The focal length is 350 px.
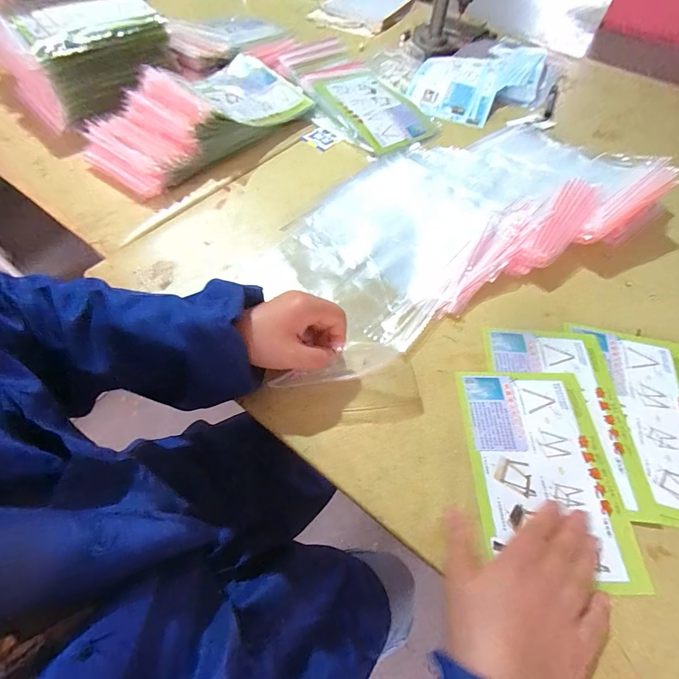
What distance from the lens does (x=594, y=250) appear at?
0.509 meters

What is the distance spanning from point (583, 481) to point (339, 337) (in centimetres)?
28.1

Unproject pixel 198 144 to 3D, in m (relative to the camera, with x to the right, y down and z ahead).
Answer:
(-0.221, -0.305, 0.549)

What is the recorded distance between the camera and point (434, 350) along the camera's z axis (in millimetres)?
420

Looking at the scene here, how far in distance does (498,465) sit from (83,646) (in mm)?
339

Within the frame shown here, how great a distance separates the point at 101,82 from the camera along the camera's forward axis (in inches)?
22.92

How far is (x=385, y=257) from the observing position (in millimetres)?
491

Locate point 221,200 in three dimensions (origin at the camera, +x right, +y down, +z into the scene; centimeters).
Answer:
(-18.2, -21.4, 54.0)

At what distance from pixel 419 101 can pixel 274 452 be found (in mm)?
715

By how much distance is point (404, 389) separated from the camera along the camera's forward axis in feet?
1.292

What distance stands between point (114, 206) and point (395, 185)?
0.428m

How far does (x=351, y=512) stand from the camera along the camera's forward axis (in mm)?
966

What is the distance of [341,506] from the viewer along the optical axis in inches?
38.51

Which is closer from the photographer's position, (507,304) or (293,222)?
(507,304)

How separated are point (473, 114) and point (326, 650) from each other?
91.8cm

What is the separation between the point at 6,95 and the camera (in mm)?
648

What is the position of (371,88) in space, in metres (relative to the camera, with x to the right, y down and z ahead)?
(0.062, -0.491, 0.685)

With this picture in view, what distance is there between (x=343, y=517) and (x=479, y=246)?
0.808 metres

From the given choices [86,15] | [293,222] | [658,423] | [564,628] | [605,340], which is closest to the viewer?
[564,628]

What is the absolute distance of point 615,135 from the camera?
67.7 centimetres

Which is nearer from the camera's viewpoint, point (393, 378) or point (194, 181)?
point (393, 378)

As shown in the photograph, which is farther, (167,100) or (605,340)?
(167,100)

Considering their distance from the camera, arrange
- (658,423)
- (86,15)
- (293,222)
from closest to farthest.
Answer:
(658,423)
(293,222)
(86,15)
